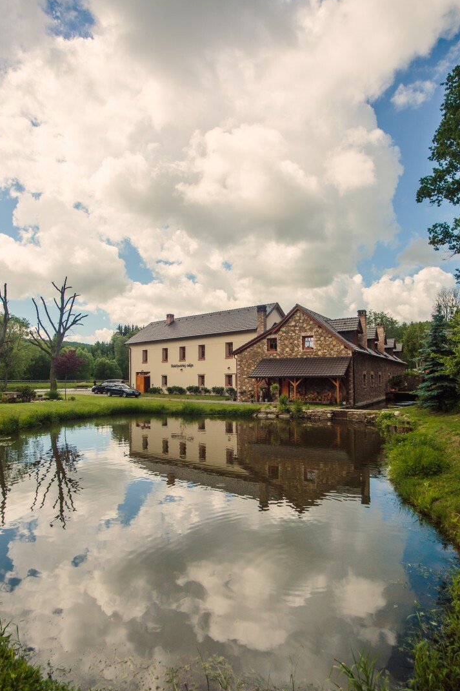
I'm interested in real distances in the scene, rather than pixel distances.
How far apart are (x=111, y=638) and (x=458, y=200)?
23.6 m

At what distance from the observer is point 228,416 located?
86.1 ft

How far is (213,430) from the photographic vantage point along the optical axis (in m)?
20.3

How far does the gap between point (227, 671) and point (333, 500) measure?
5.85 metres

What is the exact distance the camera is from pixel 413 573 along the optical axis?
5.74 meters

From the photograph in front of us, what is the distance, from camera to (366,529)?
7321 mm

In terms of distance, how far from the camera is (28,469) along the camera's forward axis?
11444mm

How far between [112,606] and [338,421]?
67.7 ft

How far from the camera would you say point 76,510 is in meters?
8.12

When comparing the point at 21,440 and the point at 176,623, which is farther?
the point at 21,440

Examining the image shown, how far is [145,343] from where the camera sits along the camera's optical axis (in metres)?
43.0

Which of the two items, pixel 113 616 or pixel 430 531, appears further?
pixel 430 531

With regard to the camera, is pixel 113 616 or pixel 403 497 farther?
pixel 403 497

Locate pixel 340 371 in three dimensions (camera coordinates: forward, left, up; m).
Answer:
(26.71, -7.52, -1.85)

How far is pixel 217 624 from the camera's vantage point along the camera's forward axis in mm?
4463

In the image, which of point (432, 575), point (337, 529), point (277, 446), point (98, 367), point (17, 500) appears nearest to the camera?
point (432, 575)

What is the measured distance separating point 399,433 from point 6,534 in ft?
50.6

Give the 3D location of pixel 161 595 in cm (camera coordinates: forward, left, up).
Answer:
(499, 93, -338)

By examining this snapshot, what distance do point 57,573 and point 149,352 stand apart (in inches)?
1501

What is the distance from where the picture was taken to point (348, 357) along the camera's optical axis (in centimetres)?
2793

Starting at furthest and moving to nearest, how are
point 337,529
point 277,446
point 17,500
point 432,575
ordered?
point 277,446 → point 17,500 → point 337,529 → point 432,575

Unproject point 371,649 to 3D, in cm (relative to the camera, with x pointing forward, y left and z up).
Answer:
(408, -149, -325)

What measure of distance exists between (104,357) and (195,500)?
226 ft
